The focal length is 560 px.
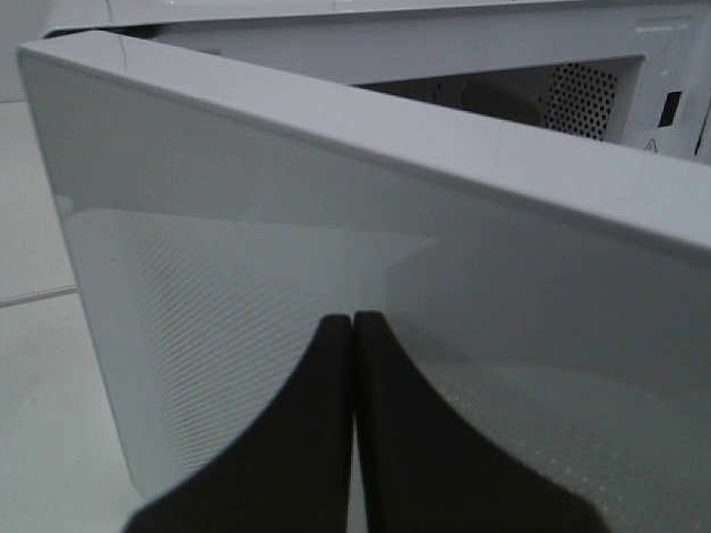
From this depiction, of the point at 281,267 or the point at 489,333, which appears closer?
the point at 489,333

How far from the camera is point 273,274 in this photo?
147 mm

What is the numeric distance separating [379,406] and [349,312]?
5.3 centimetres

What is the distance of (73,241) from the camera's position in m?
0.210

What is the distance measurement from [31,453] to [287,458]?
0.368 m

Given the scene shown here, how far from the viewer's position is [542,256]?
3.83 inches

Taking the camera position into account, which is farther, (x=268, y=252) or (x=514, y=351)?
(x=268, y=252)

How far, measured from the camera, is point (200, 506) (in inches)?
2.35

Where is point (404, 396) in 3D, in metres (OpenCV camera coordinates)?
(0.007, 0.020, 0.086)

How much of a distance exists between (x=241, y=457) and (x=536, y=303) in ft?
0.194

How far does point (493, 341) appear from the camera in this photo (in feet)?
0.370

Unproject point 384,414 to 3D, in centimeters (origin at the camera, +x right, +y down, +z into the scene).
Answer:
(0.4, 2.1, 8.1)

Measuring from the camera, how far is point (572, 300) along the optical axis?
0.098 metres

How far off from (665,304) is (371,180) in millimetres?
56

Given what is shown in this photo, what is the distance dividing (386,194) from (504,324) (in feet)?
0.112

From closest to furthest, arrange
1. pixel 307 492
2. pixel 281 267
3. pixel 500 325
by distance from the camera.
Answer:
pixel 307 492
pixel 500 325
pixel 281 267

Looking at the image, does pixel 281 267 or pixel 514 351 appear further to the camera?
pixel 281 267

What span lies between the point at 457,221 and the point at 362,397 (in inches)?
1.43

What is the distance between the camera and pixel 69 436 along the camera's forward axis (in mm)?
376

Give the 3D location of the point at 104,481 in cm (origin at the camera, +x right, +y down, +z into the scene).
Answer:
(-15.2, 13.0, 34.7)

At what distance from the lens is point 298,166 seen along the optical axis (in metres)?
0.123

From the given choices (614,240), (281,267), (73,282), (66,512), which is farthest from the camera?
(73,282)

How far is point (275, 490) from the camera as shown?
0.063 m
